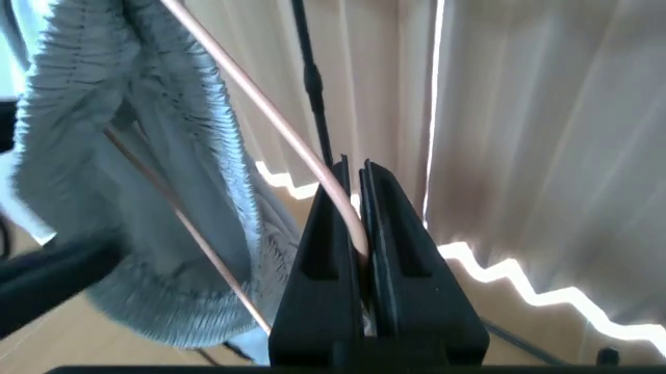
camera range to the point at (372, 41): 0.775 m
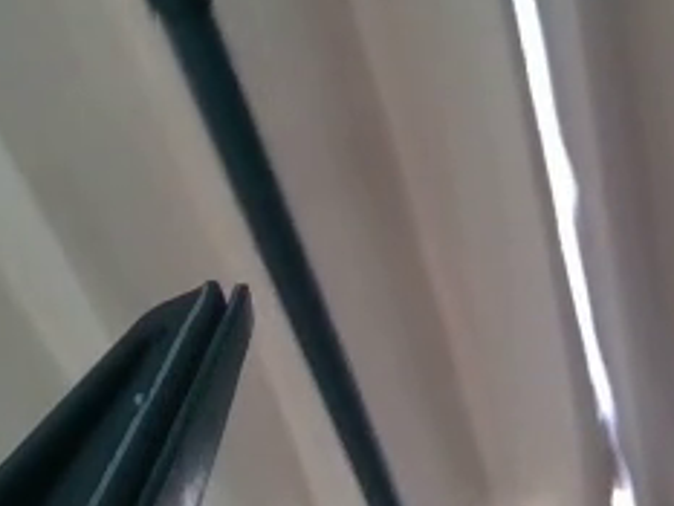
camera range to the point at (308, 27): 0.729 m
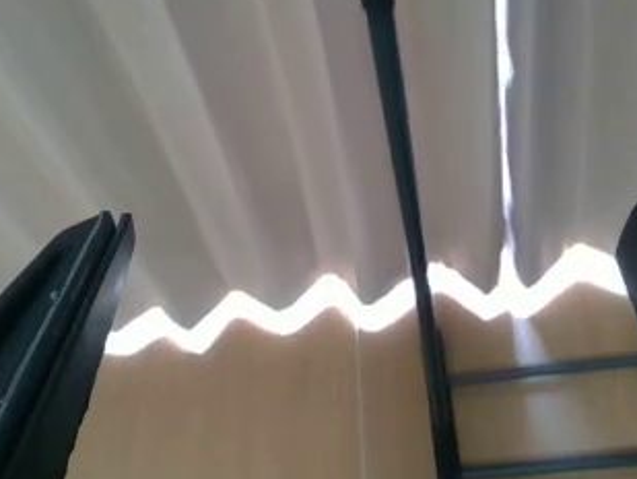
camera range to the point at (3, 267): 1.211 m
